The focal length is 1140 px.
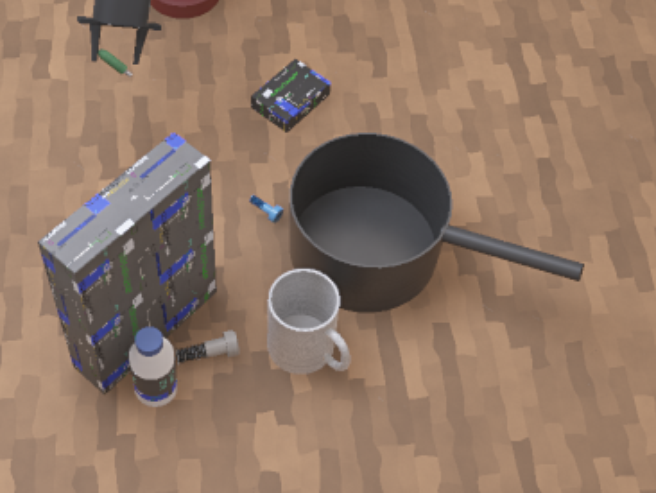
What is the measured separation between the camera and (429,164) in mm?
1432

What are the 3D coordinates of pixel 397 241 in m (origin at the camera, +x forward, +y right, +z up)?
(1.489, 0.090, 0.007)

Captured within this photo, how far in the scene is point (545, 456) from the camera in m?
1.347

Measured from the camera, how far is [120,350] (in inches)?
51.78

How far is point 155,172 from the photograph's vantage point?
3.894 feet

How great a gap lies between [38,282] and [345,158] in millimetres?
418

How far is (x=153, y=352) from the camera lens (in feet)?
4.128

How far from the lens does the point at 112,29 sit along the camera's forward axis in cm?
166.3

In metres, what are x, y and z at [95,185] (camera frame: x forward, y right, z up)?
(1.514, -0.309, 0.081)

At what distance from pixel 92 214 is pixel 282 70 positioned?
1.724 ft

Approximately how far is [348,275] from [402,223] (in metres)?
0.176

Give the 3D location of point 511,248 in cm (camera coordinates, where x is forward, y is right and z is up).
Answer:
(134.3, 21.7, -0.2)

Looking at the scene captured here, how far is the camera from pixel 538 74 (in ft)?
5.455

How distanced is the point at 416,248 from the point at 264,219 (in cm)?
20.4

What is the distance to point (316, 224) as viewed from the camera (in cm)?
149.6

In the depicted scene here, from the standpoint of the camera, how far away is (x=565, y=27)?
1716 millimetres
